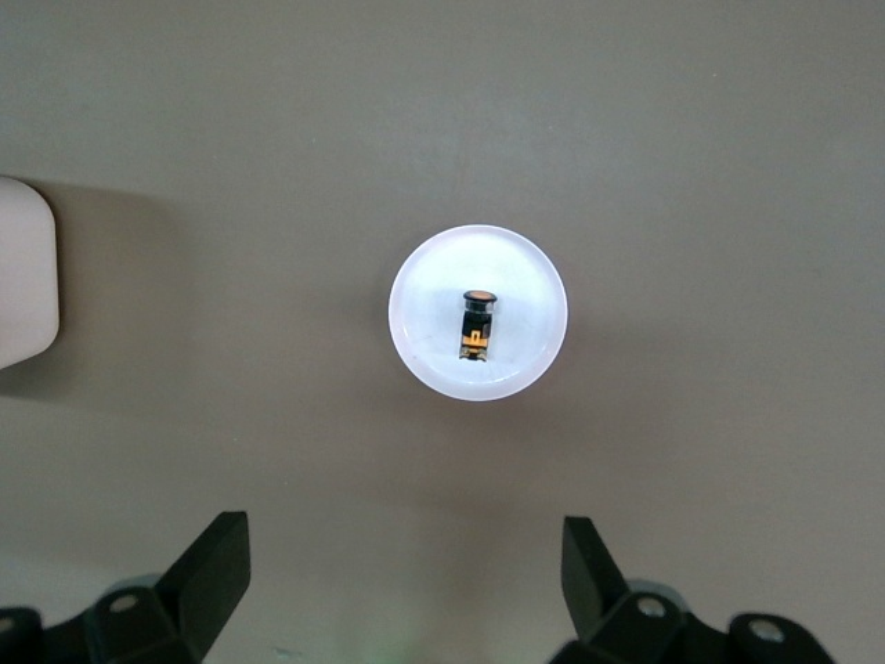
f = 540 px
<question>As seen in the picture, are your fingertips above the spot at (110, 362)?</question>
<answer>no</answer>
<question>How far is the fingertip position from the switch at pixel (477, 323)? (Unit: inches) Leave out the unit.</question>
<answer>15.0</answer>
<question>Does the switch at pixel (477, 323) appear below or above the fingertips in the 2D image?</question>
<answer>above</answer>
